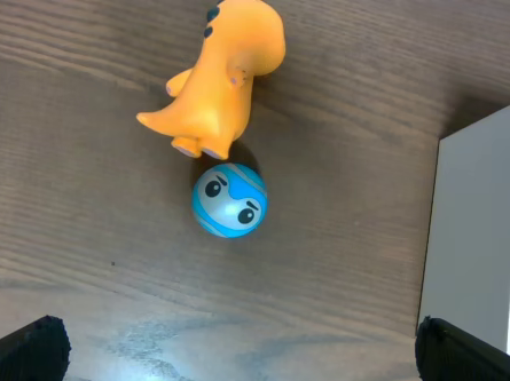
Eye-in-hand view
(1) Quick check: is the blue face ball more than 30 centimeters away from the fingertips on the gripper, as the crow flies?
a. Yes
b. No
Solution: b.
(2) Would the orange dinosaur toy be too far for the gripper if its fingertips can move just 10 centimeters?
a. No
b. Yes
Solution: b.
